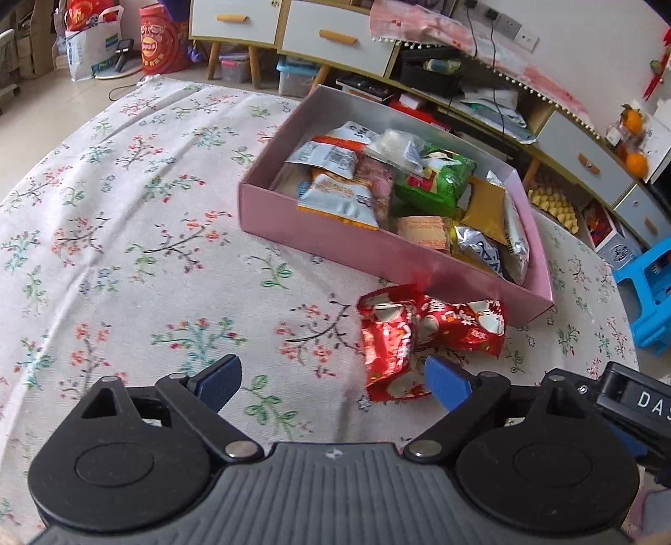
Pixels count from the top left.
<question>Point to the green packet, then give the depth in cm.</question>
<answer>(436, 180), 23.9 centimeters</answer>
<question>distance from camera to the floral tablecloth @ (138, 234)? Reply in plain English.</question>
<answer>The distance from the camera to the floral tablecloth @ (138, 234) is 19.7 centimeters.</answer>
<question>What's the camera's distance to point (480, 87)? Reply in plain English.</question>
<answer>Point (480, 87) sits 80.1 centimeters from the camera.</answer>
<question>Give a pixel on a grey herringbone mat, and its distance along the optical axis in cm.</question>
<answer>I don't see a grey herringbone mat.</answer>
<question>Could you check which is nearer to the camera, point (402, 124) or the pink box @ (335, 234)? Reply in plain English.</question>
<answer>Between point (402, 124) and the pink box @ (335, 234), the one closer to the camera is the pink box @ (335, 234).</answer>
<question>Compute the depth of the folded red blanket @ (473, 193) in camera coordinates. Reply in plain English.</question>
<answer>This image doesn't seem to have a folded red blanket in it.</answer>
